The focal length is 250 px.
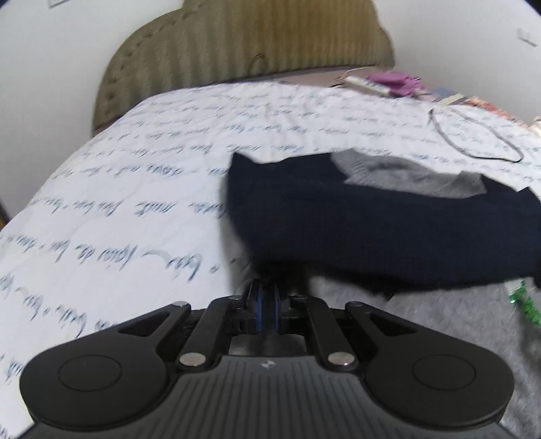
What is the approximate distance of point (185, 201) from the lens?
245 mm

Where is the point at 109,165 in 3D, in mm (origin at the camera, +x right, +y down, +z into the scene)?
(-223, -84, 301)

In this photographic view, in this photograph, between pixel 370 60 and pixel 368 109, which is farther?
pixel 370 60

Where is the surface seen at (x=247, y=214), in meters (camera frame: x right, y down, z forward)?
(-0.015, -0.007, 0.189)

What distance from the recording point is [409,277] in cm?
15.0

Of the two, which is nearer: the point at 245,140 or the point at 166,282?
the point at 166,282

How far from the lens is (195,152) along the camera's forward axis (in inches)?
12.83

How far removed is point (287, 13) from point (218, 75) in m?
0.469

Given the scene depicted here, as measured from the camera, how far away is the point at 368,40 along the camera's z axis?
1.271m

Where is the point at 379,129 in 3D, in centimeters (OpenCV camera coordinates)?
(19.4, -16.5, 38.6)

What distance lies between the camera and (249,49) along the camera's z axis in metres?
0.842

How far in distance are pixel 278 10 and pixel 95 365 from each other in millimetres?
1225

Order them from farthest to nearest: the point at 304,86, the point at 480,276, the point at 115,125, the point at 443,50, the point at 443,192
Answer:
1. the point at 443,50
2. the point at 304,86
3. the point at 115,125
4. the point at 443,192
5. the point at 480,276

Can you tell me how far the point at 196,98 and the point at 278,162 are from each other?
1.249 ft

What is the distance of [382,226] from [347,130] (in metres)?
0.255

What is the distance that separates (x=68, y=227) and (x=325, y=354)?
28.1 centimetres

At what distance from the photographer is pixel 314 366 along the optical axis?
5.6cm

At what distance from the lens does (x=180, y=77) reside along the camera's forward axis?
0.737m

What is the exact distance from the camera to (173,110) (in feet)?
1.588

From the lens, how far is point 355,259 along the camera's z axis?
6.12 inches

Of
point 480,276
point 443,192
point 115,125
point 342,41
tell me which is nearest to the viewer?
point 480,276

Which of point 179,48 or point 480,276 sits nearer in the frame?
point 480,276

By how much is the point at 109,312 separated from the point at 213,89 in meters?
0.582
